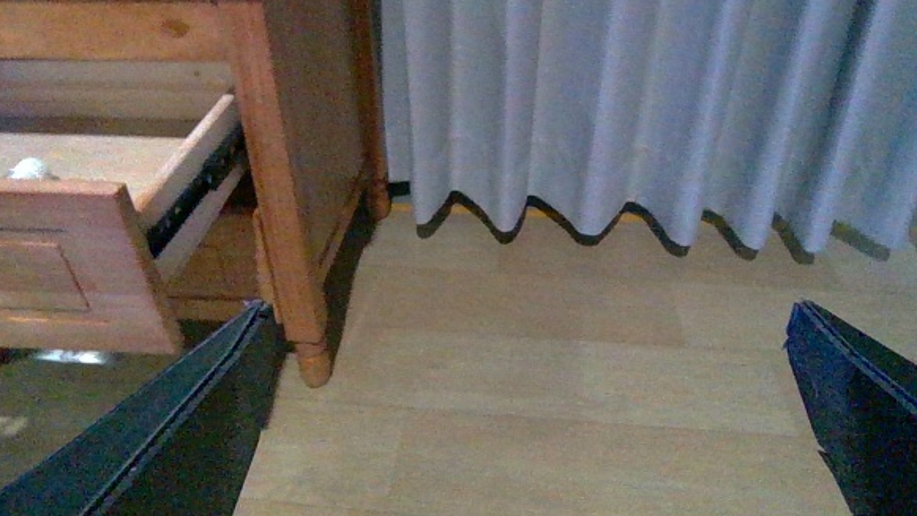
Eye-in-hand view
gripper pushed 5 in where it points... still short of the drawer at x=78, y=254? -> Yes
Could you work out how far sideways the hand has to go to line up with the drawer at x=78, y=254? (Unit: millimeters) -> Left by 255 mm
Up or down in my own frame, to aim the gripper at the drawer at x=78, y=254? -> Down
